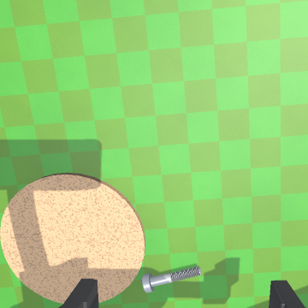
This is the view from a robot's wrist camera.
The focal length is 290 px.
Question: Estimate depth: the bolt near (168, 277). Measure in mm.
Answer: I'd estimate 186 mm.

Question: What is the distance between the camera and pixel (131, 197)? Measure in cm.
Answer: Its depth is about 18.5 cm.

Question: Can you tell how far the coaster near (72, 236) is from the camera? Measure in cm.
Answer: Depth: 19.2 cm.

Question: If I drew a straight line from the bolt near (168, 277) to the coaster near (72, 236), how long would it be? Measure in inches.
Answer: Best guess: 2.6 in.

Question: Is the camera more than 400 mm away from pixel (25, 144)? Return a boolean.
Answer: false

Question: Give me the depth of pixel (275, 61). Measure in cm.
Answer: About 15.6 cm.

